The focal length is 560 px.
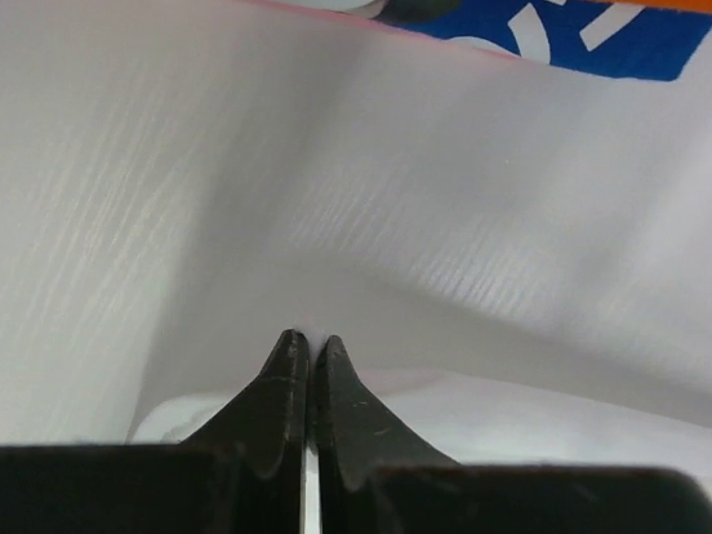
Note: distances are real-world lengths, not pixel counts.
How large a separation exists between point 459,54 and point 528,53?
35 mm

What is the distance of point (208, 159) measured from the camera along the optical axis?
18.6cm

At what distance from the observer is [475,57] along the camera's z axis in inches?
7.40

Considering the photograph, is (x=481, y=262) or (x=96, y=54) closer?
(x=96, y=54)

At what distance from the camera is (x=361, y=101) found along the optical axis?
187 millimetres

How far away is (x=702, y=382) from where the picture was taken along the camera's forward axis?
230 mm

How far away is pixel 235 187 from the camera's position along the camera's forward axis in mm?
189

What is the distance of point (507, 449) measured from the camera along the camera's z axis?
0.23 meters

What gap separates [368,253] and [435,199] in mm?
30

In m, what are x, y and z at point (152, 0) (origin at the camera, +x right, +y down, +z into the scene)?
(-0.064, -0.084, 0.172)

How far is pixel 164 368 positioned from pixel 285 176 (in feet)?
0.28

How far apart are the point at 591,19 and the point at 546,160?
0.06 metres

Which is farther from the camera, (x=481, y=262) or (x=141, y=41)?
(x=481, y=262)

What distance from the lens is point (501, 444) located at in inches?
8.94

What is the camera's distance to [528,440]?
0.748ft

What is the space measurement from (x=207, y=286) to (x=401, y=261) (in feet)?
0.23

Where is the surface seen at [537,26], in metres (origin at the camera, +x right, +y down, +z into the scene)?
(0.047, -0.063, 0.150)

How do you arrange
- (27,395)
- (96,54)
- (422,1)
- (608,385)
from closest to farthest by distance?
(422,1) < (96,54) < (27,395) < (608,385)

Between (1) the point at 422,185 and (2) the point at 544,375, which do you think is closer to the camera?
(1) the point at 422,185

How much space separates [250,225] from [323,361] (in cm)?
8.7

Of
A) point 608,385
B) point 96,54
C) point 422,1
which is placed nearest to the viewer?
point 422,1

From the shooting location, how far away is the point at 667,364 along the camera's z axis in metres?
0.23

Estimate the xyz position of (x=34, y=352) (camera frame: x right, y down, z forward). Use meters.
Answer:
(-0.119, 0.032, 0.195)
